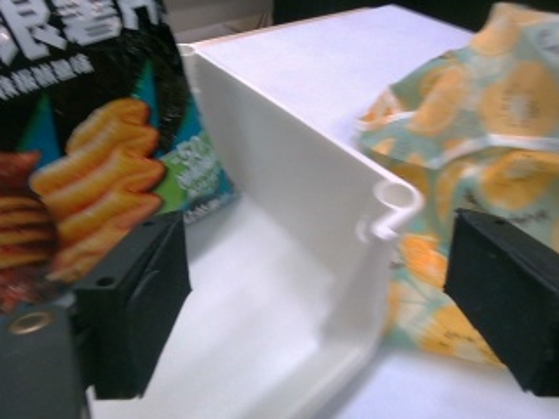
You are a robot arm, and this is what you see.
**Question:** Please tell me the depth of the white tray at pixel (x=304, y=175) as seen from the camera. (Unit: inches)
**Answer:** Around 8.2 inches.

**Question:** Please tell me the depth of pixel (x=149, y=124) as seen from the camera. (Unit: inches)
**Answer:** Around 7.5 inches.

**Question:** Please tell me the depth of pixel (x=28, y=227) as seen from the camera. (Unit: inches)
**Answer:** Around 6.9 inches.

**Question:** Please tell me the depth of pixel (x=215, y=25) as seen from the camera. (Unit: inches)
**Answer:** Around 70.9 inches.

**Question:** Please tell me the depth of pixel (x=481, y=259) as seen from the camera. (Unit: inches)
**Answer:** Around 3.3 inches.

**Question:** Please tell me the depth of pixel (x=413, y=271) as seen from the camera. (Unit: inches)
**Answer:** Around 8.9 inches.

